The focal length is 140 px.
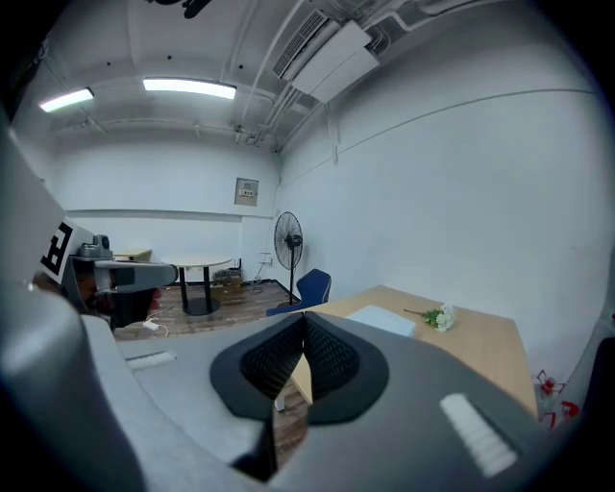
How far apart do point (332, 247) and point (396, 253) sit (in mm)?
758

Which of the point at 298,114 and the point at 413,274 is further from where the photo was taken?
the point at 298,114

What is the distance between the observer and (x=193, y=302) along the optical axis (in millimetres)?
1838

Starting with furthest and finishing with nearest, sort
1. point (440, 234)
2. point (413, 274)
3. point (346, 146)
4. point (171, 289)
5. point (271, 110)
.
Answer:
point (171, 289)
point (271, 110)
point (346, 146)
point (413, 274)
point (440, 234)

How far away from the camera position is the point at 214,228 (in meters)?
2.607

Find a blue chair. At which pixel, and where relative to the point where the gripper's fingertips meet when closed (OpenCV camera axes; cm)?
(313, 287), offset (8.8, 33.9, 113.0)

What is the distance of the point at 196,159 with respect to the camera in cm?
220.9

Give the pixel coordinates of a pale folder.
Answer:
[381,320]

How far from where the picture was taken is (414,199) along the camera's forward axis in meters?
0.895

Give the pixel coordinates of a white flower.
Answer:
(441, 316)

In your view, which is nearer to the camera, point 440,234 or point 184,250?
point 440,234

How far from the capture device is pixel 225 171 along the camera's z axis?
8.351 ft

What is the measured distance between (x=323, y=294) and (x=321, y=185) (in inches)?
54.56

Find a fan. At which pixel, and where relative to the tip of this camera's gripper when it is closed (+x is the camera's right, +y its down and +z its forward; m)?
(288, 240), offset (-0.207, -0.084, 1.861)

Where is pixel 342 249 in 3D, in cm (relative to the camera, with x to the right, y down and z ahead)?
(40.6, 6.8, 152.1)

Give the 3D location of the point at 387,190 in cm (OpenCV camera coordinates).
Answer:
(69.3, -43.5, 107.9)

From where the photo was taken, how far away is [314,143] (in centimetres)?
198.2

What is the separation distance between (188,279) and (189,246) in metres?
0.652

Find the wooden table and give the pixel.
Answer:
(472, 346)

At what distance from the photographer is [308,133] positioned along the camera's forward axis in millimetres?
2115

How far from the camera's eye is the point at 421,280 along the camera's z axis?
2.750ft

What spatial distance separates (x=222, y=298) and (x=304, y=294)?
1693mm
